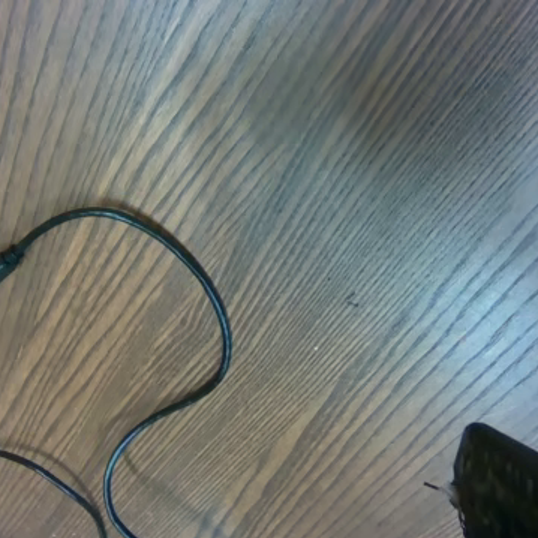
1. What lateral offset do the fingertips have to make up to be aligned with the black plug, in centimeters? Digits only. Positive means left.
12.7
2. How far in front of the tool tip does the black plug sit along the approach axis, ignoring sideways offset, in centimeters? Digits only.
18.0
